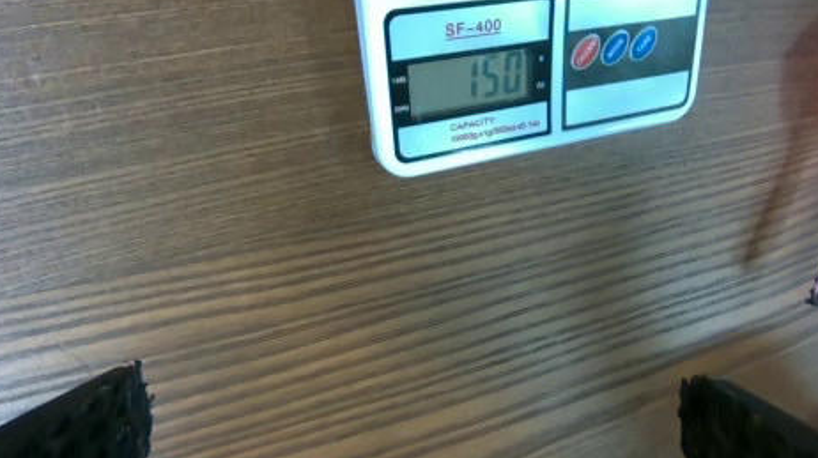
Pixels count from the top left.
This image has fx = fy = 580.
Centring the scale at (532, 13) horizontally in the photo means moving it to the left.
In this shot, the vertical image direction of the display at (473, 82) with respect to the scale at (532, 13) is down.
